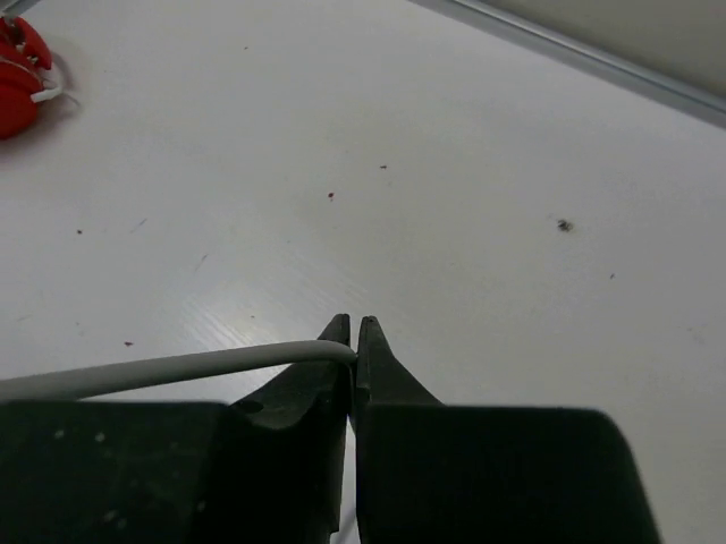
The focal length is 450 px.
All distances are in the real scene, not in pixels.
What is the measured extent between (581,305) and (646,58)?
250 millimetres

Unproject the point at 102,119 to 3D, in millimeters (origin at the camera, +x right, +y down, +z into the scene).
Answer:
(-241, -133, 392)

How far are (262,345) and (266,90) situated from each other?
23.0 centimetres

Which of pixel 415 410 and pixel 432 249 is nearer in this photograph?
pixel 415 410

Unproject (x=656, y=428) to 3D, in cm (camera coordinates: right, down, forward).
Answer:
(16.7, 9.4, 25.9)

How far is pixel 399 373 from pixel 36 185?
1.327ft

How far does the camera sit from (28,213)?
1.163 ft

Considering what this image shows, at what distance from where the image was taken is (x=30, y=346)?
0.307m

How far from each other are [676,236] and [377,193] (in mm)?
215

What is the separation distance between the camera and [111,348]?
0.303 metres

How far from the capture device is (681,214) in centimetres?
31.6

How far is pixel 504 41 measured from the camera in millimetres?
399

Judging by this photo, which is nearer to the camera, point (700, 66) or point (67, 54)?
point (700, 66)

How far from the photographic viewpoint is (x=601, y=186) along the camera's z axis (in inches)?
12.98

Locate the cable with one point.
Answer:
(170, 368)

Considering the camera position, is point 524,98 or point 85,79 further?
point 85,79

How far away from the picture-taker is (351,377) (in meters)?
0.098

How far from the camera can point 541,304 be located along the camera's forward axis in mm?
295
